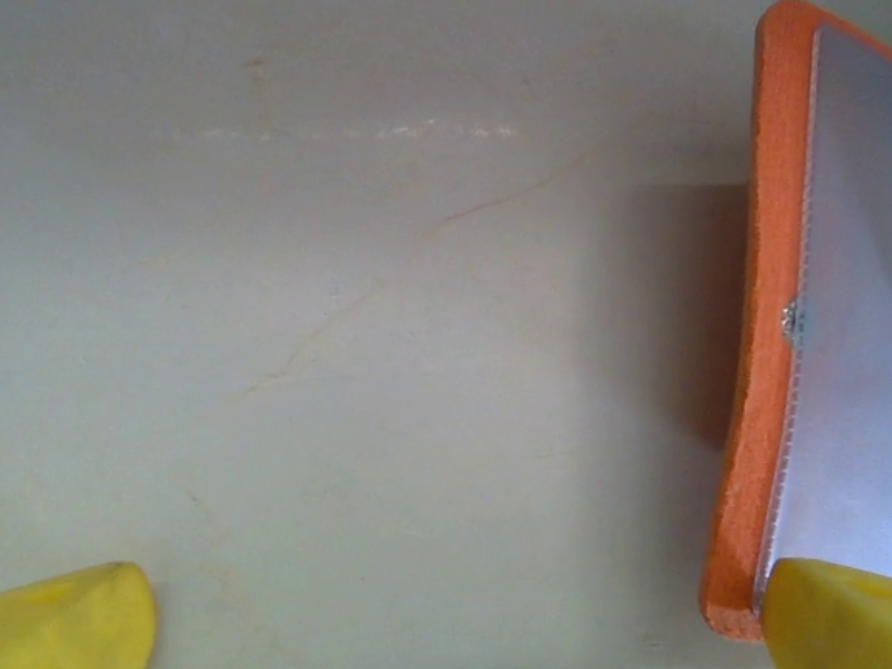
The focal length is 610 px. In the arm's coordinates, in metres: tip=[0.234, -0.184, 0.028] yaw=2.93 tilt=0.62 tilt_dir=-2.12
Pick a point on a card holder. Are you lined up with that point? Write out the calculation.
Card holder: at (742, 398)
Where the gripper would land if lowered vertically: (436, 574)
Gap right in the image ≈ 0.042 m
Gap up in the image ≈ 0.028 m
Image right, in the arm's axes = (cos(yaw), sin(yaw)) = (cos(2.93), sin(2.93)) = (-0.978, 0.210)
Image up, in the arm's axes = (-sin(yaw), cos(yaw)) = (-0.210, -0.978)
Move = gap right · image right + gap up · image up = 0.042 · (-0.978, 0.210) + 0.028 · (-0.210, -0.978) = (-0.047, -0.019) m
Goal = tip + move = (0.234, -0.184) + (-0.047, -0.019) = (0.187, -0.203) m
Distance to move = √((-0.047)² + (-0.019)²) = 0.051 m
Lined up (within 0.02 m)? 0.051 ≥ 0.02, so no
